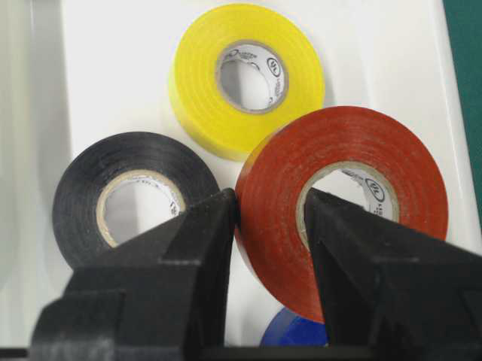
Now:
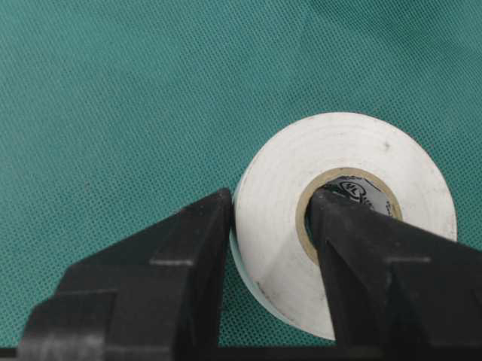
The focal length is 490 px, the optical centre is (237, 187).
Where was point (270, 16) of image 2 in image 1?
out of view
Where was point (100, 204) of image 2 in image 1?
out of view
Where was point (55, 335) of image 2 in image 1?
on the gripper
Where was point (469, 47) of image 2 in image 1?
out of view
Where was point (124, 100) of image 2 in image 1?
out of view
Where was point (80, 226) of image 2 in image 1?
out of view
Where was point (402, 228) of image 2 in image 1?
on the gripper
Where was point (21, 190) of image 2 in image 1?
out of view
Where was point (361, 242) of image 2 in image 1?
on the gripper
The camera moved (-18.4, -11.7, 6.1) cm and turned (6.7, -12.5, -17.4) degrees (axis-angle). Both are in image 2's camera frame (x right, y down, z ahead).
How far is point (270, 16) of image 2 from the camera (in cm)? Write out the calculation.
Match in image 1: out of view, so can't triangulate
Estimated depth ≈ 19.1 cm
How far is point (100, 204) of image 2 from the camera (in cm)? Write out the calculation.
Match in image 1: out of view, so can't triangulate
Estimated depth ≈ 16.8 cm
